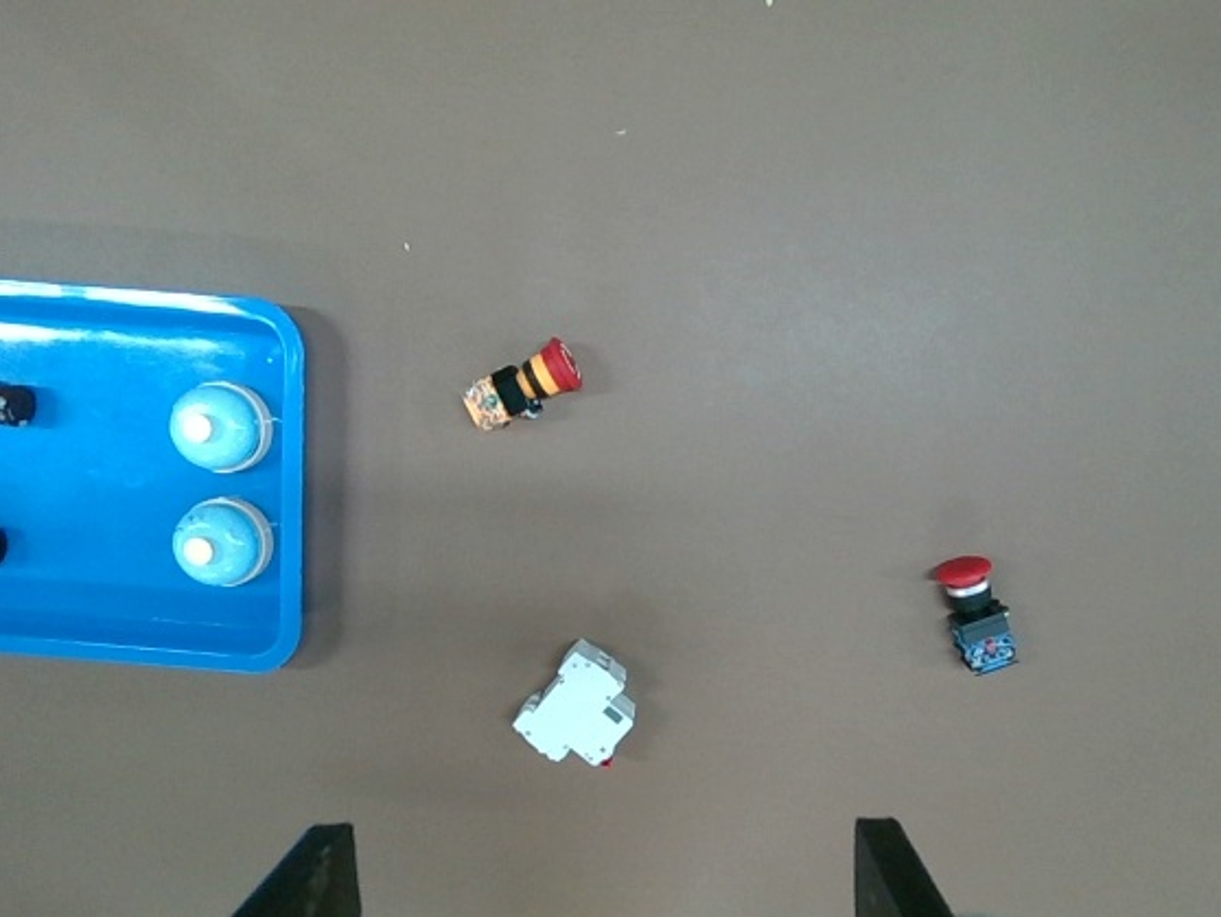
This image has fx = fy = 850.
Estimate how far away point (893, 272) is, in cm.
58.0
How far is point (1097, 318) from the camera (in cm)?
58.0
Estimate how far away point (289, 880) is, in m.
0.13
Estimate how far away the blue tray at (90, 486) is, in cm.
60.2
